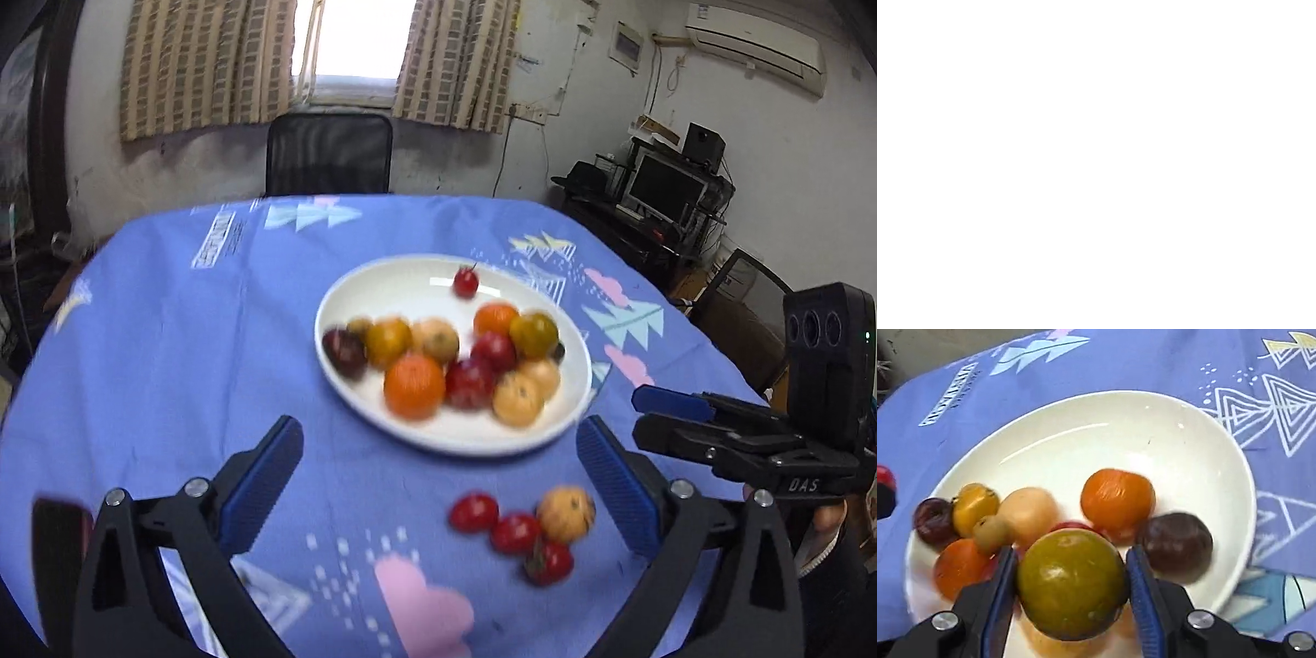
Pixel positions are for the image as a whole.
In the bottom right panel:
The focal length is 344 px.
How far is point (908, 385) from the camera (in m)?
0.669
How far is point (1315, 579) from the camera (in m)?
0.157
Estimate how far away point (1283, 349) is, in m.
0.301
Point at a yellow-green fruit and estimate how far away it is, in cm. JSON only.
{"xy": [1071, 582], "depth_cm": 10.0}
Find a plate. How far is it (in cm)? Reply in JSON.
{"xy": [1190, 438], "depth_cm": 24.9}
